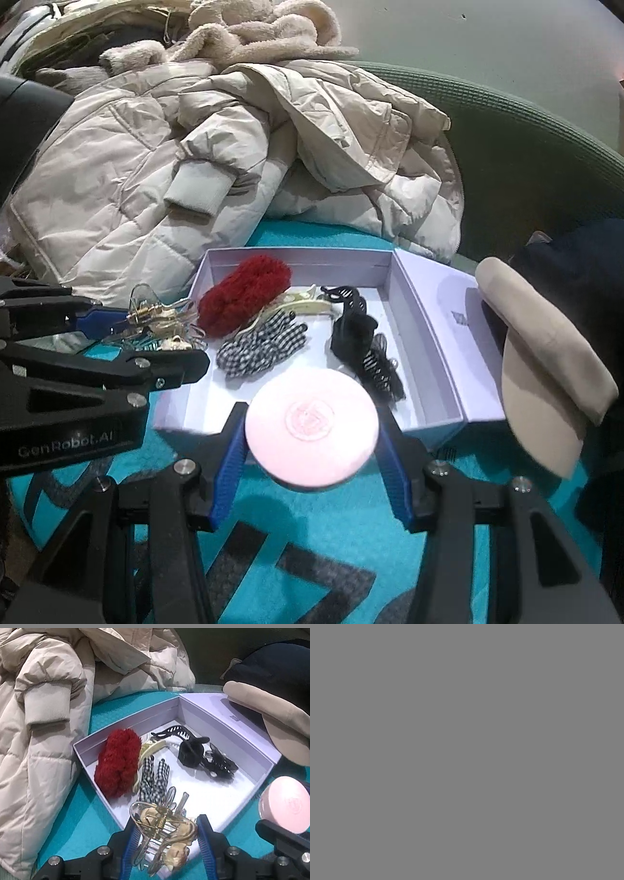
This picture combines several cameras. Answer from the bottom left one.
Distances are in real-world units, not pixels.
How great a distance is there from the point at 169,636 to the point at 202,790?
444mm

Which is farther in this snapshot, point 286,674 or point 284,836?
point 286,674

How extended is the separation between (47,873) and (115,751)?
0.182m

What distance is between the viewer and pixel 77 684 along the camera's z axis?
232 mm

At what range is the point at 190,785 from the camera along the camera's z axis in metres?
0.262

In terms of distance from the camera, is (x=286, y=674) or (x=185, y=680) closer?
(x=286, y=674)

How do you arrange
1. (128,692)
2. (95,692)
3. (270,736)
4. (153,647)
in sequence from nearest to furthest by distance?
(270,736) → (95,692) → (128,692) → (153,647)

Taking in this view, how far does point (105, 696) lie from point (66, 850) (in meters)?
0.291

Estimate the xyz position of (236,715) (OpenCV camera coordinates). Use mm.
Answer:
(166, -84, 317)

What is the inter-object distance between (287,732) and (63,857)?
425 millimetres

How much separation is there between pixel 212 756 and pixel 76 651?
1.057ft

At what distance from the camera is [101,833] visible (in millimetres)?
215

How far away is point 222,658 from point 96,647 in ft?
1.282

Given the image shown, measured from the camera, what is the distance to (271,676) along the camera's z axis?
31.5 centimetres

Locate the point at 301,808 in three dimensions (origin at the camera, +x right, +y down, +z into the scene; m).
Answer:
(0.113, 0.039, 0.091)

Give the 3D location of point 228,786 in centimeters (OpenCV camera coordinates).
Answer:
(11.9, 5.2, 25.7)

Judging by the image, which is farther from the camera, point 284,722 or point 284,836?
point 284,722

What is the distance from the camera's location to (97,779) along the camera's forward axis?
22.1 cm

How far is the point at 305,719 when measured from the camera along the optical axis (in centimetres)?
21.6

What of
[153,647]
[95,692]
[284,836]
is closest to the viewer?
[284,836]

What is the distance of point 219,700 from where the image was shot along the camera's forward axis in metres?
0.365

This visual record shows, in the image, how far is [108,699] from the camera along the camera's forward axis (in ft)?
1.129

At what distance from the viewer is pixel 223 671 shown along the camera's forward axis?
49.6 cm
